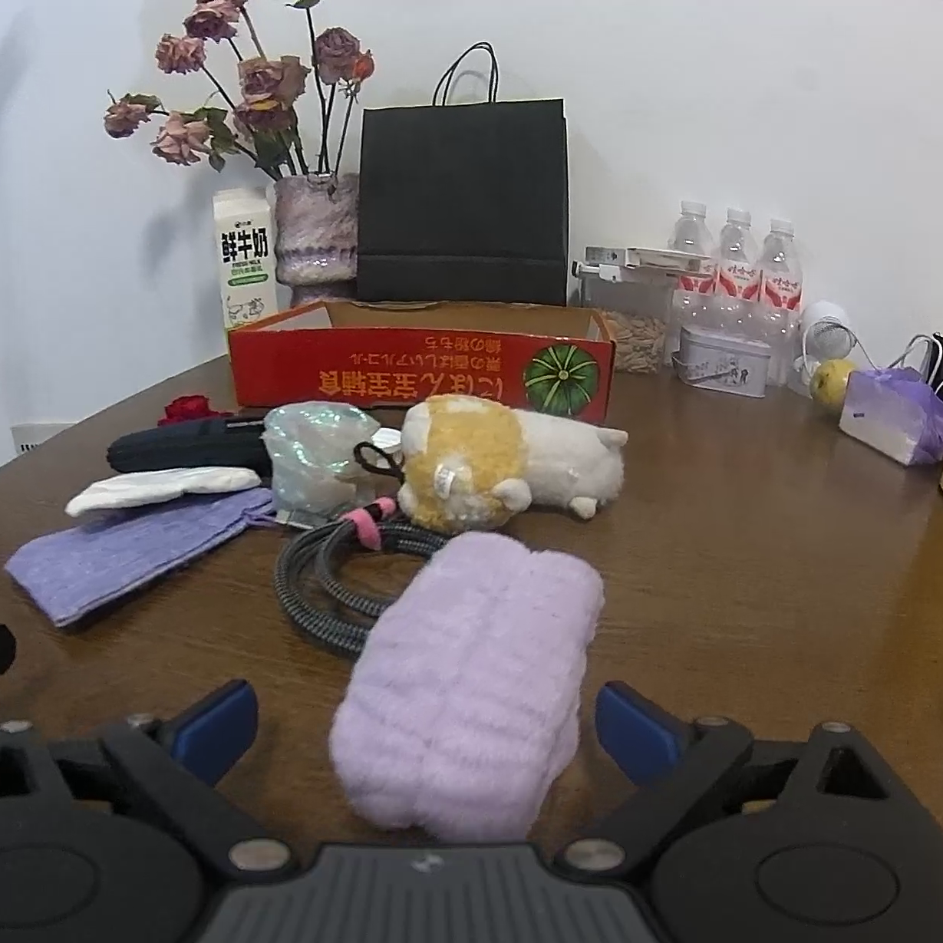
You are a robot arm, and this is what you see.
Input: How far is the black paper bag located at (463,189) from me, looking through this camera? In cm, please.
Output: 56.1
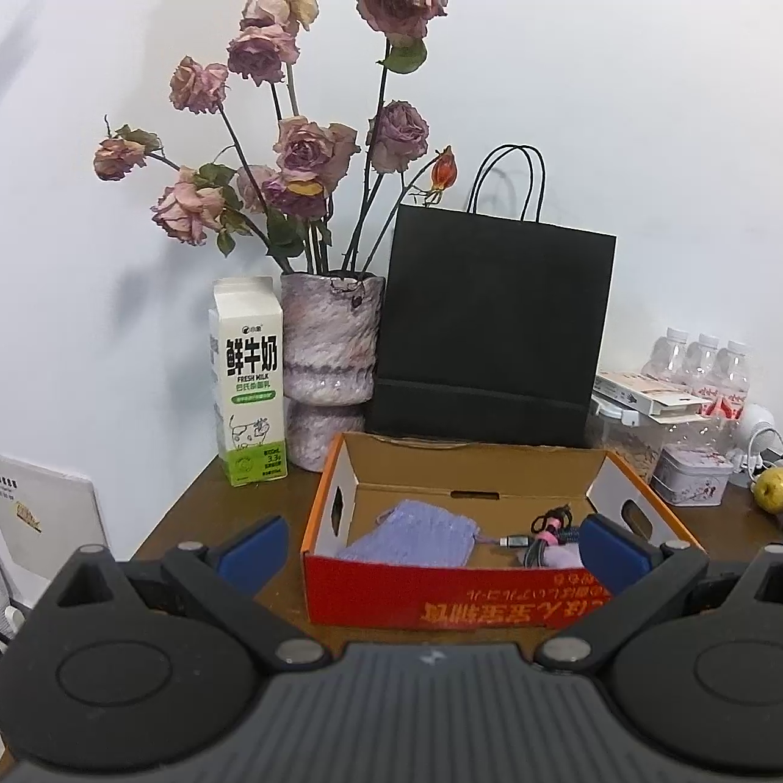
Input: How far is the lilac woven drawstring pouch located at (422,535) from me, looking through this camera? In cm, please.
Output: 42.3
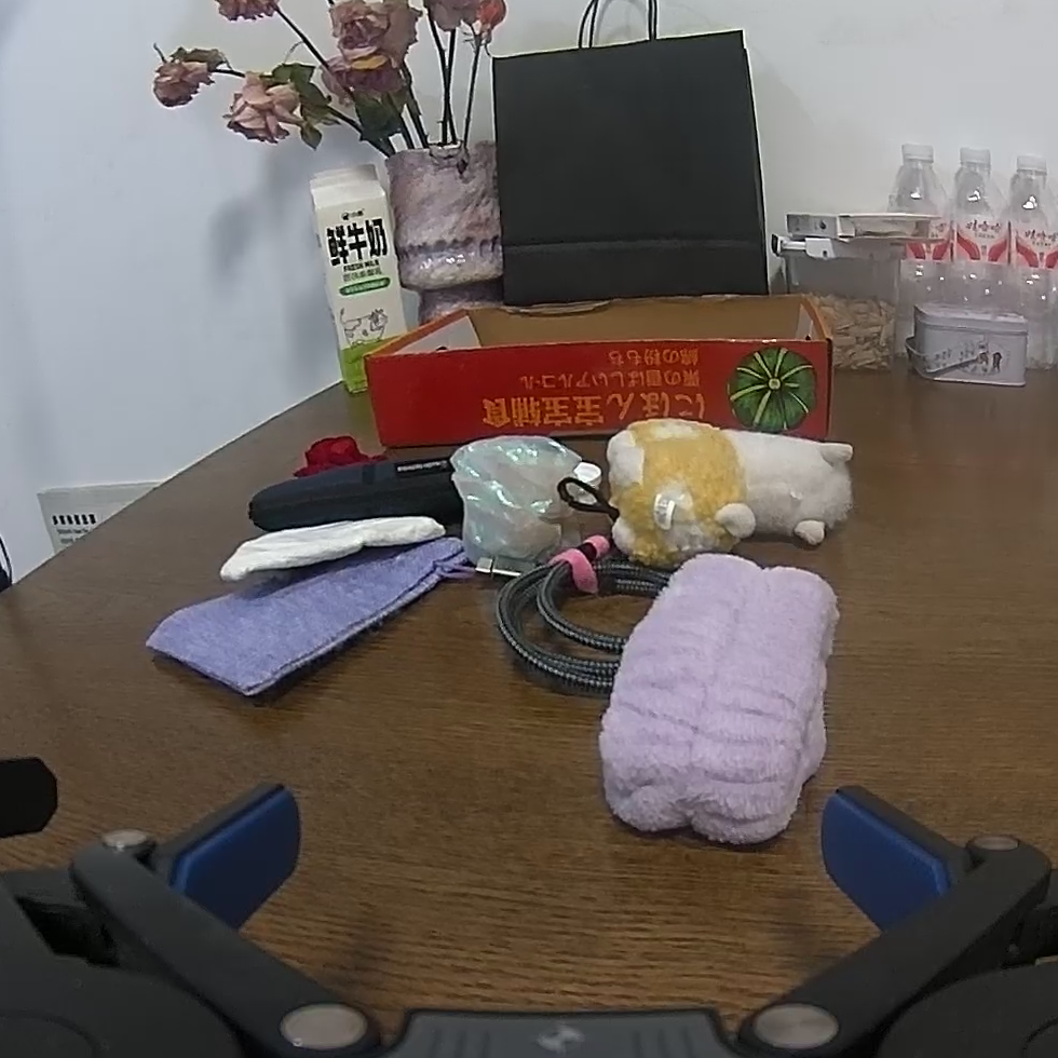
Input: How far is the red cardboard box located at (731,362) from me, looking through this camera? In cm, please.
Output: 49.6
